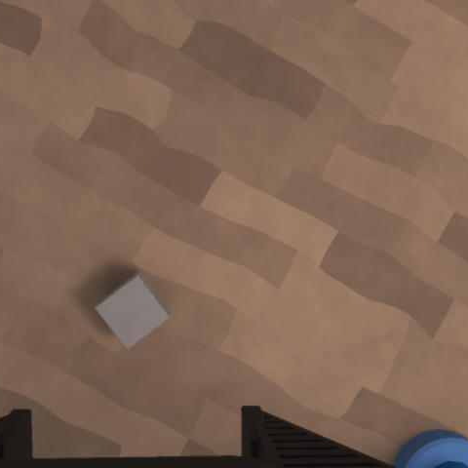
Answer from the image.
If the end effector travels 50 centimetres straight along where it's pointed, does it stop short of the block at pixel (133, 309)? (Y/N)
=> N
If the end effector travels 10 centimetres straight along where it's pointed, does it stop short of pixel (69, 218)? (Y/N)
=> Y
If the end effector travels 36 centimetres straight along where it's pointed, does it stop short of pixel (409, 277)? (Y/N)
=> N
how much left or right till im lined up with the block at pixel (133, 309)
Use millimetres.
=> 26 millimetres to the left
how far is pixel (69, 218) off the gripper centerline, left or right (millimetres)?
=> 85 millimetres to the left
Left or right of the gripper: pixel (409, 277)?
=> right
